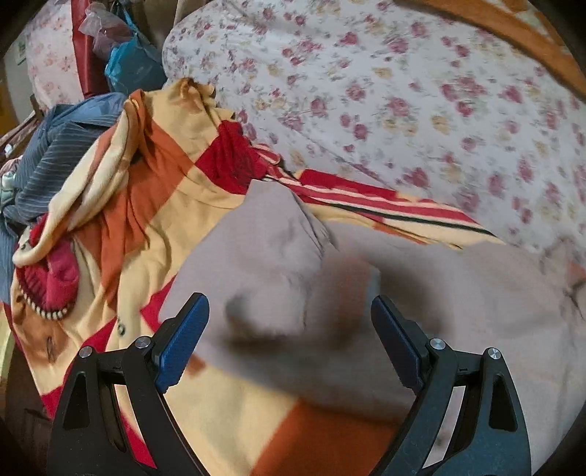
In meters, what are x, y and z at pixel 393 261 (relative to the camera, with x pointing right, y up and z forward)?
(0.091, -0.018, 0.184)

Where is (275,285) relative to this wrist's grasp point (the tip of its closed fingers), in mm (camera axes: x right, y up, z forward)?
(-9, 7, 6)

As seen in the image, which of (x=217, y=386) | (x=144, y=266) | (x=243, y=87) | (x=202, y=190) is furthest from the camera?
(x=243, y=87)

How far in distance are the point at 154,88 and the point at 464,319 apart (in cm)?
87.2

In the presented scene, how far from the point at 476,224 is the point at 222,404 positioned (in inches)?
12.86

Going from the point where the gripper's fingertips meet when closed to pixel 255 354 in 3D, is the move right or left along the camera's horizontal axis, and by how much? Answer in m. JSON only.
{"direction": "left", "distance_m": 0.023}

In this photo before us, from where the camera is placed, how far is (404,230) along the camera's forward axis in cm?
23.9

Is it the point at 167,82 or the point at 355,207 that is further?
the point at 167,82

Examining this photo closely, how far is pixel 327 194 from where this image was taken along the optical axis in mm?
271

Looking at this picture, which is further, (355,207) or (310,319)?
(355,207)

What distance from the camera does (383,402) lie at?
0.351ft

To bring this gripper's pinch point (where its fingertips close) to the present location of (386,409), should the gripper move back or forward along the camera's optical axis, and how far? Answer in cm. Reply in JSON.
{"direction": "back", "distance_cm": 2.5}

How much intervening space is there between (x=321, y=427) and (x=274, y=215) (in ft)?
0.503

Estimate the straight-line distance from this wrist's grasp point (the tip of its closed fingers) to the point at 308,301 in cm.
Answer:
1.2

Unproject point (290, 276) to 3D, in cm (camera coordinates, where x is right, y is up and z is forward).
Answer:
(0.1, -2.2, 13.7)

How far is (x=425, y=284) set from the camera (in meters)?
0.165

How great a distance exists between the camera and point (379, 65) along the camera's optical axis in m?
0.228

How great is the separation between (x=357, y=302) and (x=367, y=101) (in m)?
0.256

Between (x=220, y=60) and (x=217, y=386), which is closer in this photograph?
(x=217, y=386)

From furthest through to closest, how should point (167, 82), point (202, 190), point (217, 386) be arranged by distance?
point (167, 82) > point (202, 190) > point (217, 386)

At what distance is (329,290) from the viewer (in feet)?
0.450

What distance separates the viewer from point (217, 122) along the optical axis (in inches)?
11.94

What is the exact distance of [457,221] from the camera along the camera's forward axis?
0.221 m

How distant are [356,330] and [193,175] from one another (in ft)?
0.876

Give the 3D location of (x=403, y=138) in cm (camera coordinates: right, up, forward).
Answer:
(14.2, 12.8, 23.7)

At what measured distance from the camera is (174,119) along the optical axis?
0.263 m

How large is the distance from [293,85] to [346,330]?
1.072ft
